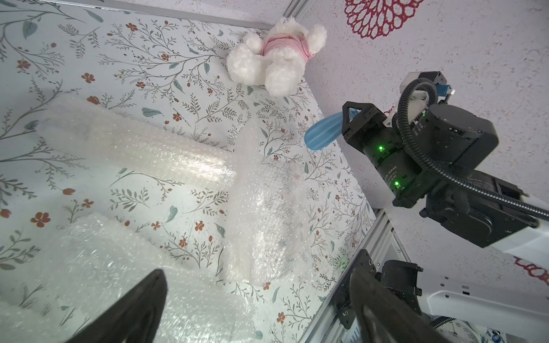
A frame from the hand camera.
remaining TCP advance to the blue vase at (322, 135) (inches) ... 13
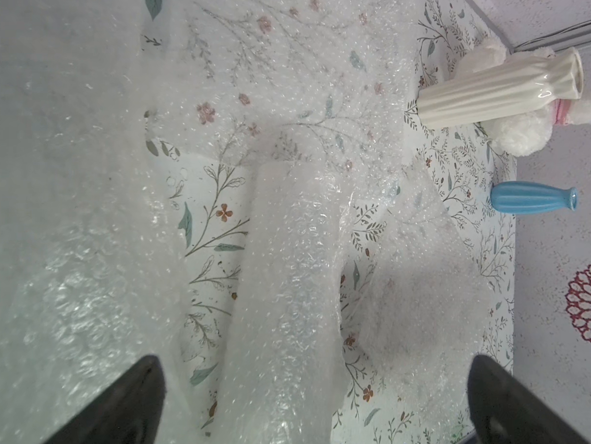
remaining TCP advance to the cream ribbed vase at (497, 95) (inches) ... 13
